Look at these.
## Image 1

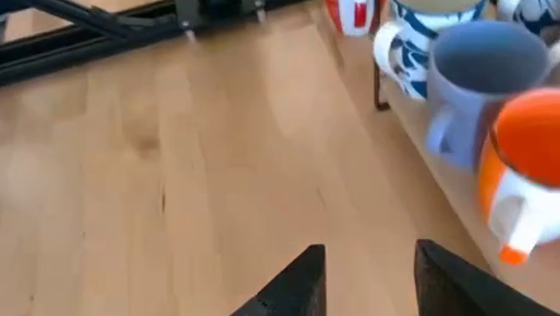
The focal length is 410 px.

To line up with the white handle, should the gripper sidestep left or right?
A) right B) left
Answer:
A
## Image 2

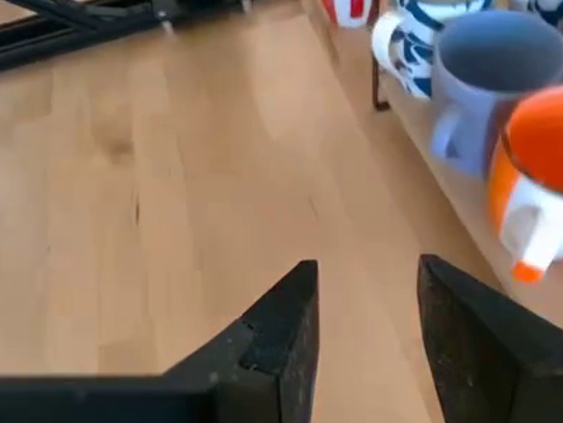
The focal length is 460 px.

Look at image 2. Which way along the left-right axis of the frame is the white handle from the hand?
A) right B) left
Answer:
A
